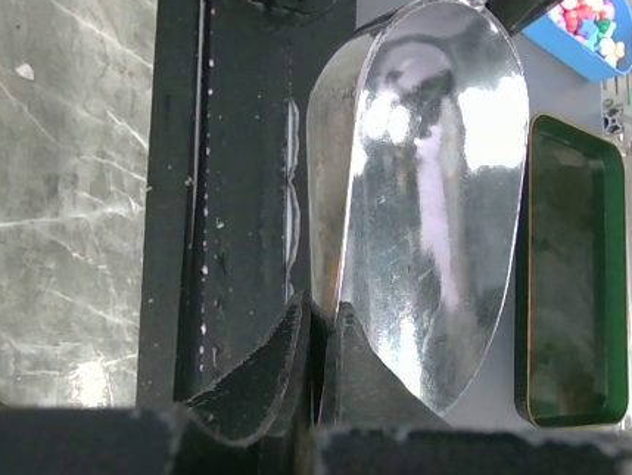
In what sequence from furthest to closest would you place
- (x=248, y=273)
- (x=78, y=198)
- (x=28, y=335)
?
(x=248, y=273), (x=78, y=198), (x=28, y=335)

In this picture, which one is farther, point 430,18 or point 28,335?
point 28,335

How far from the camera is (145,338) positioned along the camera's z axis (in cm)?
36.2

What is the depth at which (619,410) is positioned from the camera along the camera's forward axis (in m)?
0.612

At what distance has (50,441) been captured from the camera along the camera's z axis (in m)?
0.034

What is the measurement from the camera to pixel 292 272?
41.8cm

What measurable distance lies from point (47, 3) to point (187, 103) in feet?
0.321

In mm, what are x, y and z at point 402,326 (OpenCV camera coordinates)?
(23, 23, 148)

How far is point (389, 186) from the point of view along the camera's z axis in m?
0.144

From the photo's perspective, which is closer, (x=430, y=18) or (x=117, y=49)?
(x=430, y=18)

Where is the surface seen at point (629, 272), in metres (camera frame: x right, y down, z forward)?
(0.363, 0.040, 0.644)

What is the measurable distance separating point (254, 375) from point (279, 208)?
0.326m

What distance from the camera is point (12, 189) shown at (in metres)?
0.329

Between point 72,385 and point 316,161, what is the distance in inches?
10.65

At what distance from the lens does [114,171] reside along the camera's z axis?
36.1cm

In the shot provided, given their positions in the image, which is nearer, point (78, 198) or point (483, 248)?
point (483, 248)

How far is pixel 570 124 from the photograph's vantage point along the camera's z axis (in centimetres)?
59.5

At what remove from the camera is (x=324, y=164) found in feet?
0.409

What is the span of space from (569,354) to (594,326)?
60 millimetres

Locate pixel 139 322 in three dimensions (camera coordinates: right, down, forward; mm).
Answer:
(-108, 52, 361)

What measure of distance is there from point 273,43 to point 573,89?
395 mm

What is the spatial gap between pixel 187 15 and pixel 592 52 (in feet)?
1.446

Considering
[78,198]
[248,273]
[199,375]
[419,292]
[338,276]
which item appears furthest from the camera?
[248,273]
